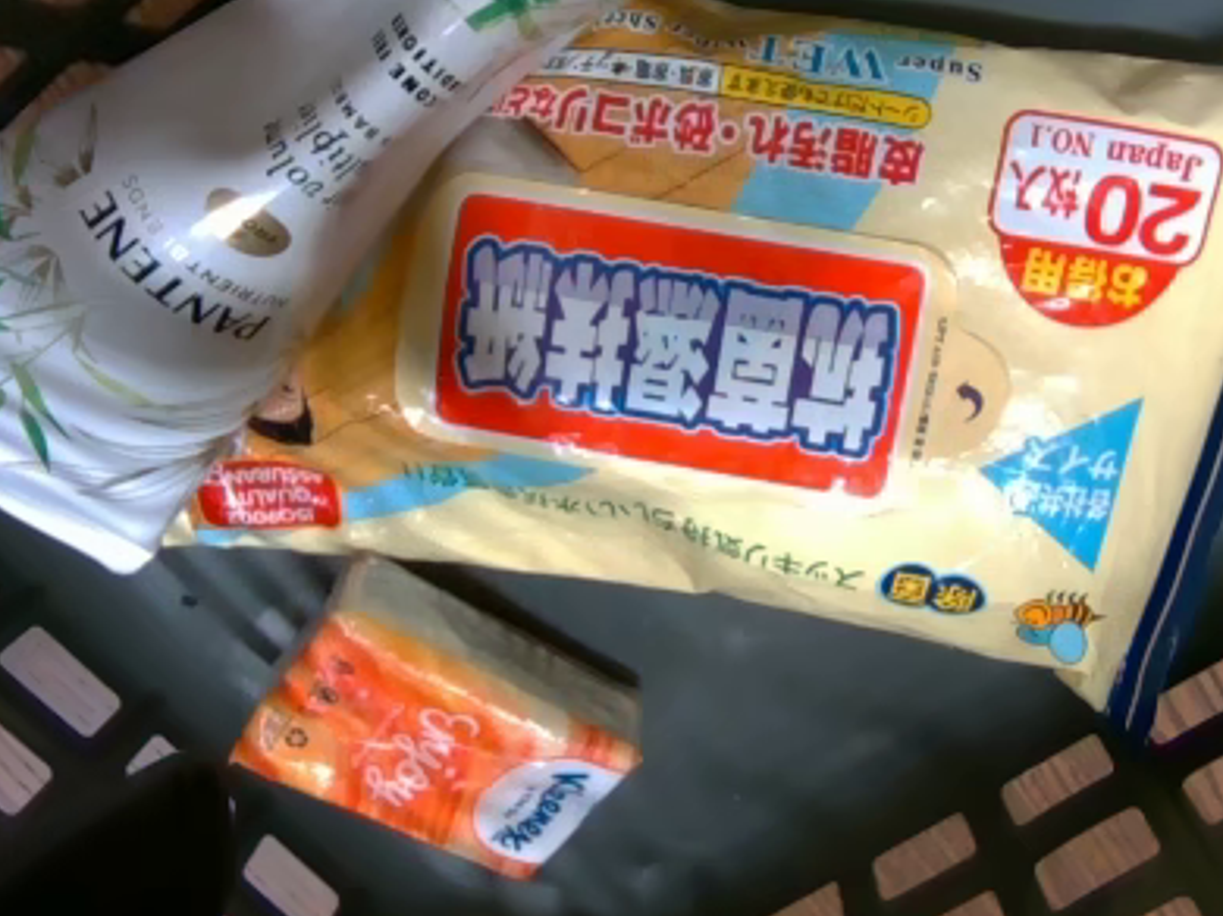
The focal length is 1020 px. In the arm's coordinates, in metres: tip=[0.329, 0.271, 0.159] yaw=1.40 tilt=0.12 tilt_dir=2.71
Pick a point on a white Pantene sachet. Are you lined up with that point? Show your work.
White Pantene sachet: at (214, 170)
Going straight down, the gripper lands at: (726, 467)
Gap right in the picture ≈ -0.070 m
Gap up in the picture ≈ 0.053 m
Picture right, in the arm's axes = (cos(yaw), sin(yaw)) = (cos(1.40), sin(1.40)) = (0.170, 0.985)
Picture up, in the arm's axes = (-sin(yaw), cos(yaw)) = (-0.985, 0.170)
Move = gap right * picture right + gap up * picture up = -0.070 * (0.170, 0.985) + 0.053 * (-0.985, 0.170) = (-0.064, -0.060) m
Target = tip + move = (0.329, 0.271) + (-0.064, -0.060) = (0.265, 0.211) m
Distance to move = sqrt((-0.064)^2 + (-0.060)^2) = 0.088 m
Lined up (within 0.02 m)? 0.088 >= 0.02, so no
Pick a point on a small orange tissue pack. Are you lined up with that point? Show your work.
Small orange tissue pack: at (437, 738)
Going straight down, the gripper lands at: (726, 467)
Gap right in the picture ≈ -0.061 m
Gap up in the picture ≈ -0.065 m
Picture right, in the arm's axes = (cos(yaw), sin(yaw)) = (cos(1.40), sin(1.40)) = (0.170, 0.985)
Picture up, in the arm's axes = (-sin(yaw), cos(yaw)) = (-0.985, 0.170)
Move = gap right * picture right + gap up * picture up = -0.061 * (0.170, 0.985) + (-0.065) * (-0.985, 0.170) = (0.054, -0.071) m
Target = tip + move = (0.329, 0.271) + (0.054, -0.071) = (0.383, 0.200) m
Distance to move = sqrt(0.054^2 + (-0.071)^2) = 0.089 m
Lined up (within 0.02 m)? 0.089 >= 0.02, so no
